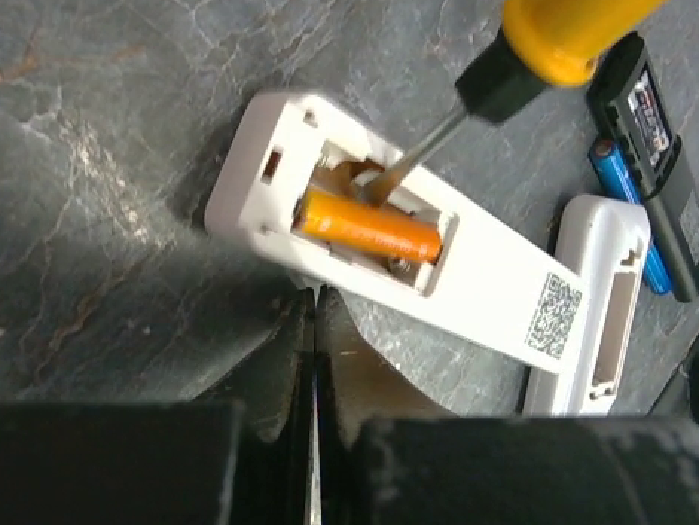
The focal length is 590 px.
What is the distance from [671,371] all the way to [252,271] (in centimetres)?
30.8

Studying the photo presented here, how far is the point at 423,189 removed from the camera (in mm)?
144

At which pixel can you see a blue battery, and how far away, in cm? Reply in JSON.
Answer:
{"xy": [614, 173], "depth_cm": 23.7}

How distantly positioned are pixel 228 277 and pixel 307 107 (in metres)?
0.043

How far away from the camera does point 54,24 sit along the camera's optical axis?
0.328ft

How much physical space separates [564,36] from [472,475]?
7.8cm

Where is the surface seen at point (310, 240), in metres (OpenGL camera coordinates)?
(-0.009, 0.005, -0.130)

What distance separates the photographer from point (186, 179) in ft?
0.406

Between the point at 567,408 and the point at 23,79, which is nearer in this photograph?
the point at 23,79

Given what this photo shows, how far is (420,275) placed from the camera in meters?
0.150

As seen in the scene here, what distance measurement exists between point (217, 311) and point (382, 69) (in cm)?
7.7

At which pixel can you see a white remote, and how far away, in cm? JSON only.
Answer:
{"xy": [463, 263], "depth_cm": 15.9}

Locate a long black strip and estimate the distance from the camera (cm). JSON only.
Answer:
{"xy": [655, 161], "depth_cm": 25.1}

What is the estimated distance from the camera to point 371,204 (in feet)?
0.456

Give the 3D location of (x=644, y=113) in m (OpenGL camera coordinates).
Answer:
(0.121, 0.061, -0.240)

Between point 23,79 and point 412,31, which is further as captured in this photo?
point 412,31

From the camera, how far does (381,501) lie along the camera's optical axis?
0.108 ft

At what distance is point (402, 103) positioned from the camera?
16.2 cm

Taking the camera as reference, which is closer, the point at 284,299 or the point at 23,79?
the point at 23,79

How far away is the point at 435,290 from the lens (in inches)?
6.00
